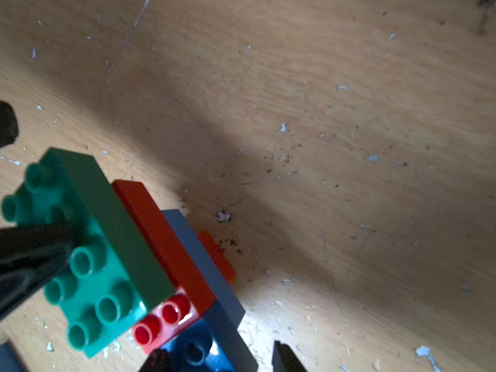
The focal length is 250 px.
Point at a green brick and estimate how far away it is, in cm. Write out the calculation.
Location: (114, 283)
Endpoints: (29, 165), (129, 327)
Size in the image = √((129 − 29)² + (327 − 165)²) = 190 px
Real size ≈ 6.2 cm
Distance = focal length × real size / size in the image = 250 × 6.2 / 190 = 8.2 cm
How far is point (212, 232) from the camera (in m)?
0.150
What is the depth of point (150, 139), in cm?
16.1
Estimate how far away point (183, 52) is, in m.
0.150
